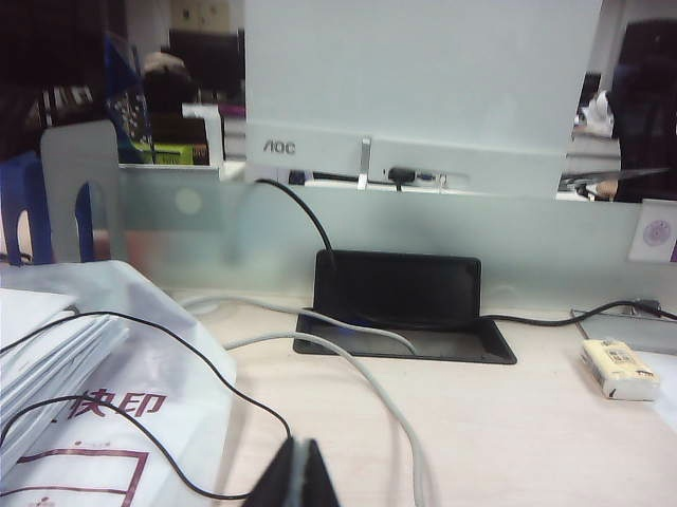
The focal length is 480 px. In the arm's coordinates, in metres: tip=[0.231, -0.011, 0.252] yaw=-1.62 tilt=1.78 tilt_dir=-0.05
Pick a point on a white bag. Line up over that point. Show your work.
White bag: at (116, 424)
Where the gripper would land: below the image
Offset right in the image ≈ -0.172 m
Offset up in the image ≈ 0.249 m
Image right, in the arm's axes = (cos(yaw), sin(yaw)) = (cos(-1.62), sin(-1.62)) = (-0.049, -0.999)
Image up, in the arm's axes = (-sin(yaw), cos(yaw)) = (0.999, -0.049)
Move = offset right · image right + offset up · image up = -0.172 · (-0.049, -0.999) + 0.249 · (0.999, -0.049) = (0.257, 0.160) m
New position = tip + move = (0.231, -0.011) + (0.257, 0.160) = (0.488, 0.149) m
Distance to move = √(0.257² + 0.160²) = 0.303 m
Lined up already (within 0.02 m)? 0.303 ≥ 0.02, so no
